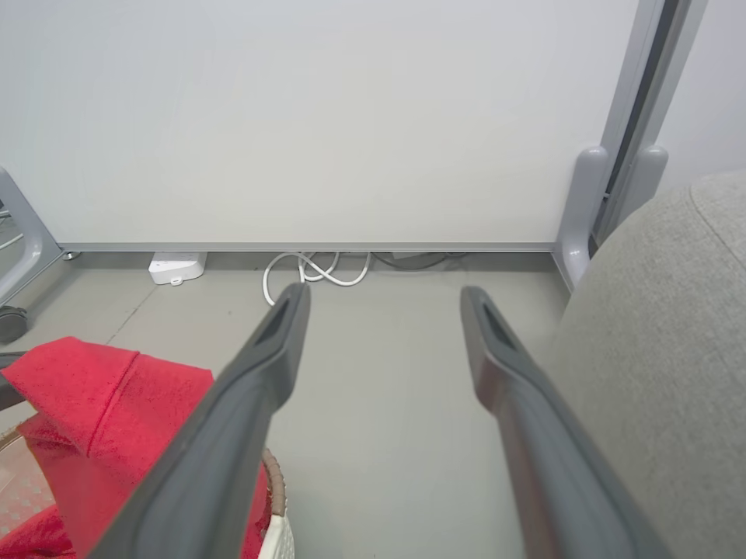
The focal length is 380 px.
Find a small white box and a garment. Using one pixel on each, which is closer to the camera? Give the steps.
Small white box: at (176, 266), depth ≈ 72.3 cm
Garment: at (113, 397), depth ≈ 20.0 cm
Compare the depths: 20.0 < 72.3
Closer to the camera: garment
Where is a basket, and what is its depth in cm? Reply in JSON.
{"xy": [9, 495], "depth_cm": 33.3}
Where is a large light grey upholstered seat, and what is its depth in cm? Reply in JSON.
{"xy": [718, 359], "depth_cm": 17.5}
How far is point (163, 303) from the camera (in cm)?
69.1
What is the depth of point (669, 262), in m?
0.225
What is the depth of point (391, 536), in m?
0.396
